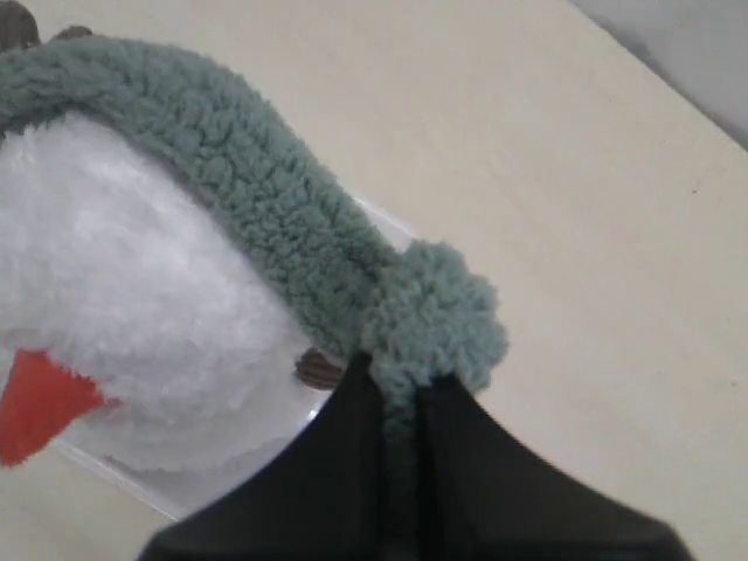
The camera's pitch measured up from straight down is 18°.
